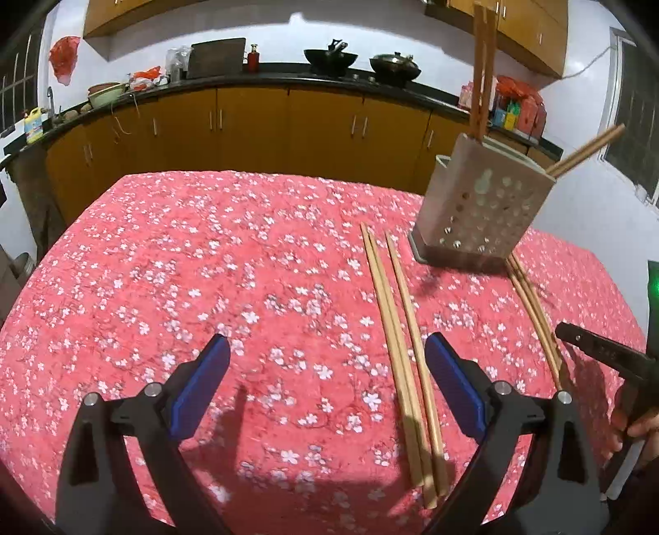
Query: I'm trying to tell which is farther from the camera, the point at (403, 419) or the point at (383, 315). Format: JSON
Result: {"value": "point at (383, 315)"}
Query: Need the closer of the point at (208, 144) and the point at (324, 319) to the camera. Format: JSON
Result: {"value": "point at (324, 319)"}
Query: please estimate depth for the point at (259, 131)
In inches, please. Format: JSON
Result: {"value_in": 45}
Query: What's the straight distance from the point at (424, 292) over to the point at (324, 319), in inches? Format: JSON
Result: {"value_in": 4}
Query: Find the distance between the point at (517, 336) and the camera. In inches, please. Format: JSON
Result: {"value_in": 8}
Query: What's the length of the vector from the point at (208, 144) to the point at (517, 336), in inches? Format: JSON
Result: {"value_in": 58}
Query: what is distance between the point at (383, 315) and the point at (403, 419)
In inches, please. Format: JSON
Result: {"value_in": 3}
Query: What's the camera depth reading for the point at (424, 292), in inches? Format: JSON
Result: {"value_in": 9}
